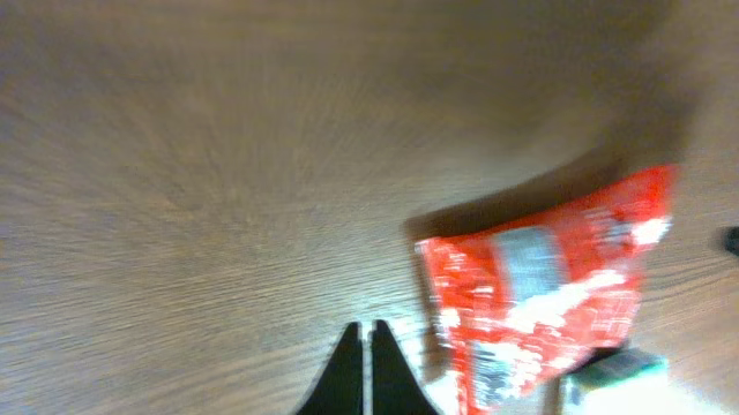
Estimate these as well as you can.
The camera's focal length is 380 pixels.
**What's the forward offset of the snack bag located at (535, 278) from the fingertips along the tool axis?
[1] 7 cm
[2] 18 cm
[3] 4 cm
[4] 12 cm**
[1] 7 cm

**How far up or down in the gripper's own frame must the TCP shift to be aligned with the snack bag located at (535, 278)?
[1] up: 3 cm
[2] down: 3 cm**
[2] down: 3 cm

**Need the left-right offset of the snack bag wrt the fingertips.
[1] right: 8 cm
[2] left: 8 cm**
[1] right: 8 cm

